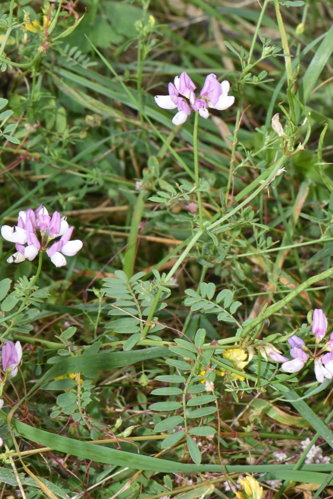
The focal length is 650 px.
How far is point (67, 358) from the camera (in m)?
0.256
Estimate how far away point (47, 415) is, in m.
0.277
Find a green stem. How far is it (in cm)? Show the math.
Position in the image: (201, 233)
Endpoints: (141, 338), (283, 155)
Size in pixels = sqrt((283 - 141)**2 + (338 - 155)**2) = 232 px
True size ~ 8.6 cm
Distance = focal length * true size / size in pixels = 650 * 8.6 / 232 = 24.1 cm
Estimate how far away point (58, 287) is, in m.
0.335
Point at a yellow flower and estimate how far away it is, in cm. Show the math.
Position in the image: (236, 360)
Endpoints: (233, 348), (243, 381)
Size in pixels = sqrt((243 - 233)**2 + (381 - 348)**2) = 34 px
True size ~ 1.4 cm
Distance = focal length * true size / size in pixels = 650 * 1.4 / 34 = 26.8 cm
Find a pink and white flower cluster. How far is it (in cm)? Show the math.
Position in the image: (186, 92)
Endpoints: (156, 102), (231, 95)
Size in pixels = sqrt((231 - 156)**2 + (102 - 95)**2) = 75 px
True size ~ 2.8 cm
Distance = focal length * true size / size in pixels = 650 * 2.8 / 75 = 24.3 cm
